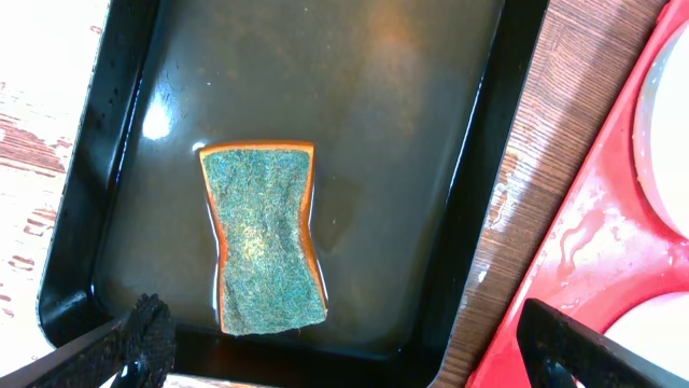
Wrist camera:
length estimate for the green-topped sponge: 3.9 in
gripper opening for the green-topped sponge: 1.8 in
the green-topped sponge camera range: 6.7 in
